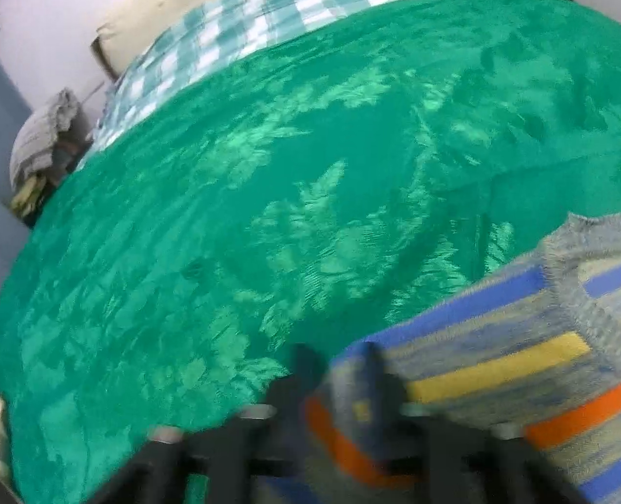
Prompt: In terms of distance from the camera, does the surface at column 188, row 124 exceed the surface at column 456, row 391? Answer yes or no.
Response: Yes

Prompt: What's the distance to the surface at column 535, row 166 from the camera position? Answer in metres.
Response: It's roughly 0.131 m from the lens.

Prompt: What's the range from the camera to the surface at column 585, row 217? Answer in metres.
Response: I'd say 0.102 m.

Prompt: Is the surface at column 377, row 111 nearer the camera than the surface at column 265, row 96, or is it the reverse?
Response: The surface at column 377, row 111 is closest.

Prompt: does the surface at column 393, row 350 sit further than 0.3 m away from the lens
Answer yes or no.
Response: No

Prompt: How far apart are the surface at column 535, row 166 and the surface at column 456, row 391 in real space, point to point? Answer in metres.
Response: That's roughly 0.132 m.

Prompt: How far is the surface at column 188, row 124 located from the surface at column 585, row 217? Answer in metres.
Response: ~0.461 m

